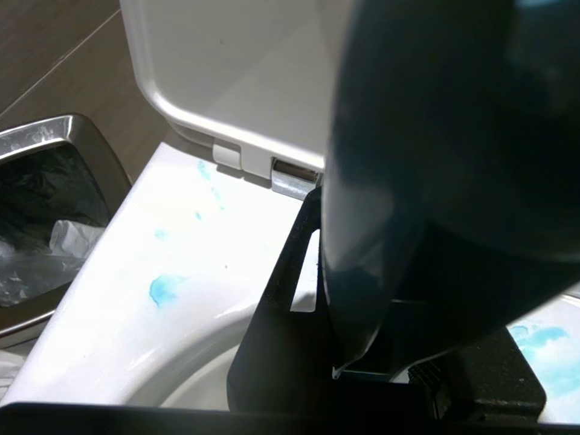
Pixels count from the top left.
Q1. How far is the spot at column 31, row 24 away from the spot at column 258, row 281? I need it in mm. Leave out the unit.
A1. 485

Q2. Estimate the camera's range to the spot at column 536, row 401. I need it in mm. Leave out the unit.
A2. 67

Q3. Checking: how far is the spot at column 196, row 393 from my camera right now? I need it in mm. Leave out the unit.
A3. 256

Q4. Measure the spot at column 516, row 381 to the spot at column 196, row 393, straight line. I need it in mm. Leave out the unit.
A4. 228

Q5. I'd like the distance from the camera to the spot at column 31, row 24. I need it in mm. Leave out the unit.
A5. 501

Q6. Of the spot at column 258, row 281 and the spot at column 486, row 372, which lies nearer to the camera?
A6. spot at column 486, row 372

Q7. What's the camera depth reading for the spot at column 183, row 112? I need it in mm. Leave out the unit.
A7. 240

